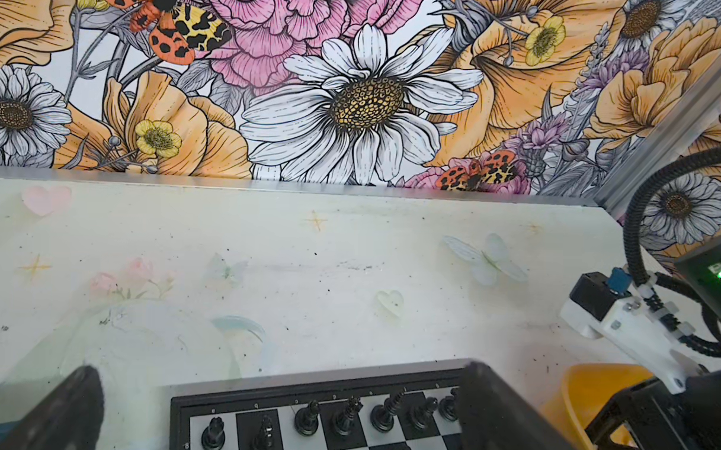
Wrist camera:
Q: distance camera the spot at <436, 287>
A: about 0.550 metres
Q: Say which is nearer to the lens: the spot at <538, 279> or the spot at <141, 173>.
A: the spot at <141, 173>
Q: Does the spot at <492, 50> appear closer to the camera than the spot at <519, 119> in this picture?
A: yes
